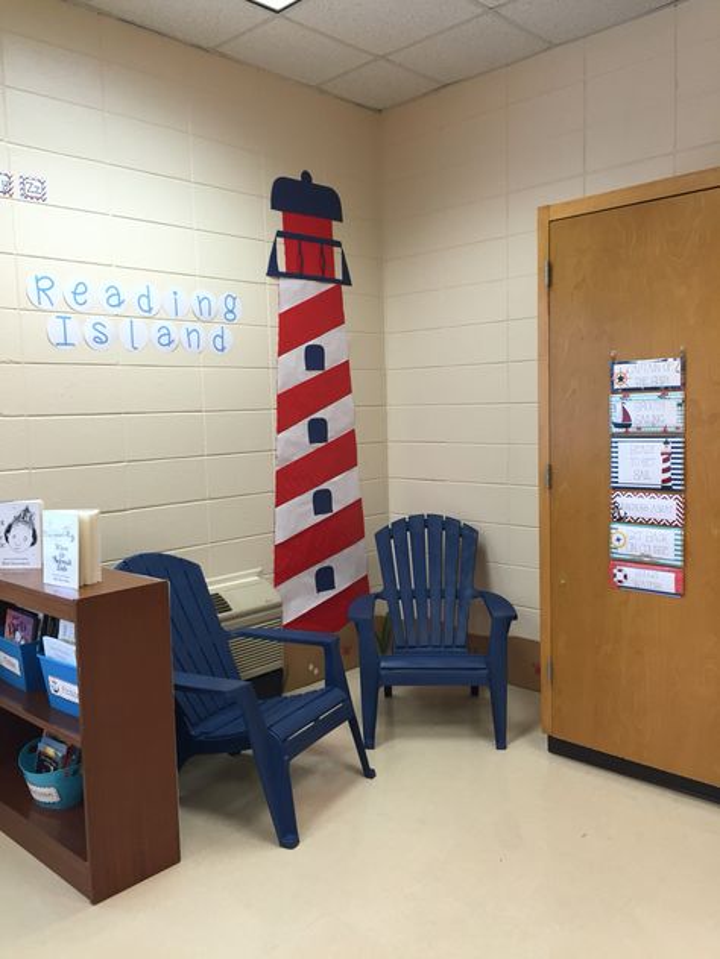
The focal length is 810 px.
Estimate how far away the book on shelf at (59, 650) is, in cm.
257.2
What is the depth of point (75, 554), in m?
2.568
